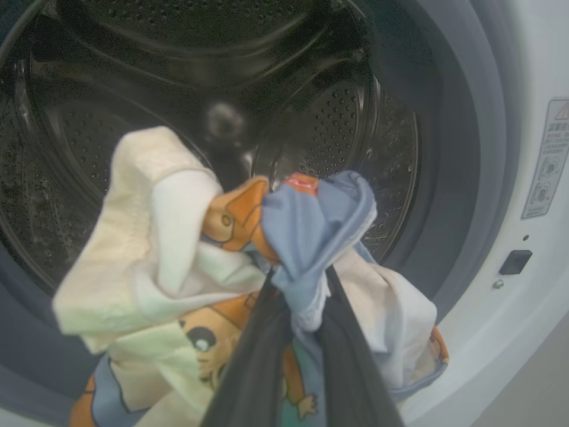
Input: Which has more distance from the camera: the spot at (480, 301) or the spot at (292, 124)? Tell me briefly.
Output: The spot at (292, 124) lies farther out.
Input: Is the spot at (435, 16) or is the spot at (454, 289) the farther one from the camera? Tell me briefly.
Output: The spot at (454, 289).
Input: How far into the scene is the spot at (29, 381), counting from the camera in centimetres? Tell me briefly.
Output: It's 16.5 centimetres away.
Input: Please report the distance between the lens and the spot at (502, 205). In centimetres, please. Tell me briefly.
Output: Close to 16.5 centimetres.
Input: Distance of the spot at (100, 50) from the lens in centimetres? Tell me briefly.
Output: About 33.9 centimetres from the camera.
